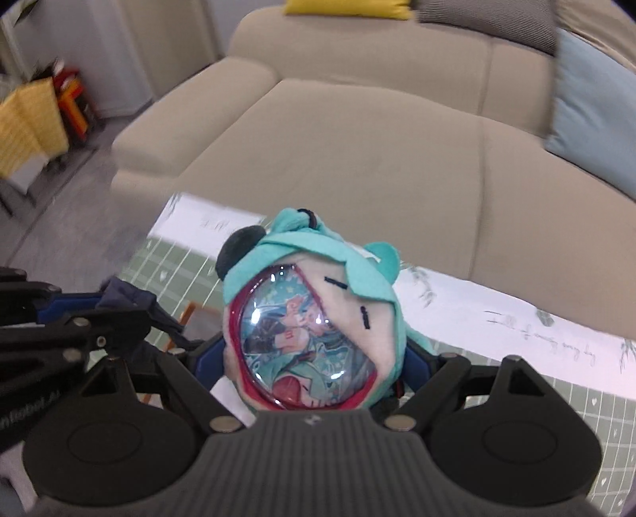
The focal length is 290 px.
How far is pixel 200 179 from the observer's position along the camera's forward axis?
695 millimetres

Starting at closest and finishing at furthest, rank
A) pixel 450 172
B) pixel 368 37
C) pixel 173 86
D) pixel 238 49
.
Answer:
pixel 450 172, pixel 368 37, pixel 238 49, pixel 173 86

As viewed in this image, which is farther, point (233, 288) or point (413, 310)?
point (413, 310)

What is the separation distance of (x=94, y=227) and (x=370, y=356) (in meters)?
1.65

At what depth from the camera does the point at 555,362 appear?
0.37 metres

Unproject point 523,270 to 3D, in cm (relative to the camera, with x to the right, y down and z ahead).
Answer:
(40.5, 0.4, 47.2)

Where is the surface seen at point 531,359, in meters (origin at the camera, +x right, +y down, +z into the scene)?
(0.362, 0.152, 0.380)

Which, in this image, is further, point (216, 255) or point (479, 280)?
point (216, 255)

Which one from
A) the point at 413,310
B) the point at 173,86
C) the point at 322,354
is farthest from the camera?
the point at 173,86

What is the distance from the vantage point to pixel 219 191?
659 mm

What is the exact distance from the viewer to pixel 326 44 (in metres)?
0.81

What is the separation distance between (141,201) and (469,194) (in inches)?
33.33

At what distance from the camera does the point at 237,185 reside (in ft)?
2.16

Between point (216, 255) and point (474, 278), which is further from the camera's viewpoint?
point (216, 255)

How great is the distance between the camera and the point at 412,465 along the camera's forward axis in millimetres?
43

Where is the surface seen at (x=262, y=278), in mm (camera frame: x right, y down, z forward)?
(-22, 4, 126)

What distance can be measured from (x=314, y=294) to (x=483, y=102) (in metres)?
0.98

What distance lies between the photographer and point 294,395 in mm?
113

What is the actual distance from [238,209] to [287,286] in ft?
1.74

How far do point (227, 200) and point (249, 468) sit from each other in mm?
649

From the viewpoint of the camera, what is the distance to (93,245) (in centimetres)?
117.5

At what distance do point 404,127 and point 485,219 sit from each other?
336 mm

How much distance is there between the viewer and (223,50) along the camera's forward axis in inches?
83.47
